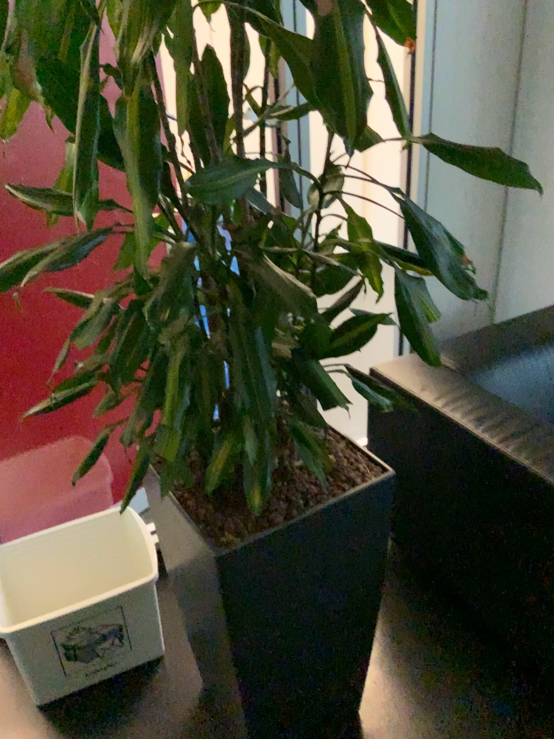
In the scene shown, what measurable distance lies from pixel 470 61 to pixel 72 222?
1316 millimetres

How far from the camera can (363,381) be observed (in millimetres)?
1028

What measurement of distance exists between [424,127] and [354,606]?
1473mm

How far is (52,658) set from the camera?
156 centimetres

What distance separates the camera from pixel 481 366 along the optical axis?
180 centimetres

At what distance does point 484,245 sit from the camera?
2.25m

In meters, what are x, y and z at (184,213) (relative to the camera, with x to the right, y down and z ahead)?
(-0.14, -0.22, 0.92)

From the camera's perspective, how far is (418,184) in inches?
77.2

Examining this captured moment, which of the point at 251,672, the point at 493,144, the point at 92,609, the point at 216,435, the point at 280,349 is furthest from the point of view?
the point at 493,144

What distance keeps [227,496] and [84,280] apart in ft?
2.79

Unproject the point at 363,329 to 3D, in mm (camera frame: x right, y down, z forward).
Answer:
(149, -55, 1049)

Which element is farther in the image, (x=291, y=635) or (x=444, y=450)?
(x=444, y=450)

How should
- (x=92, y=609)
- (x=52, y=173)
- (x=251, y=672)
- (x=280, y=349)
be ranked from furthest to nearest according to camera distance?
(x=92, y=609)
(x=52, y=173)
(x=251, y=672)
(x=280, y=349)

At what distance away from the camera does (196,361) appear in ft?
3.03

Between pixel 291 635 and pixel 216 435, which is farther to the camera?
pixel 291 635

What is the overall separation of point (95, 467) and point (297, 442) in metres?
1.16

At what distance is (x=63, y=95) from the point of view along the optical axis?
831 mm

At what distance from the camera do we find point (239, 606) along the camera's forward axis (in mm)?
1114

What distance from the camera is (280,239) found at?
973 millimetres

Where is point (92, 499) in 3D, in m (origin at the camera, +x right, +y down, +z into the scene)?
(-0.61, 0.45, 2.04)

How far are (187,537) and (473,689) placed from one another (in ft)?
3.03

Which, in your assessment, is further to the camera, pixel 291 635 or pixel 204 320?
pixel 291 635

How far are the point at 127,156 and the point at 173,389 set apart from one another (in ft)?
1.03
